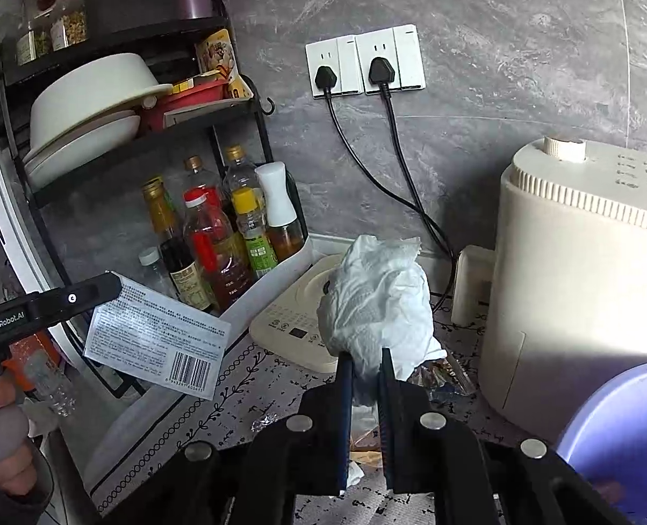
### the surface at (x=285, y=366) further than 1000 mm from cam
no

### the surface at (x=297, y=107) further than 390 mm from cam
yes

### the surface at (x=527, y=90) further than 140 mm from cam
yes

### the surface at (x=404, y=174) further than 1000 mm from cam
no

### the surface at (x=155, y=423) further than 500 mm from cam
no

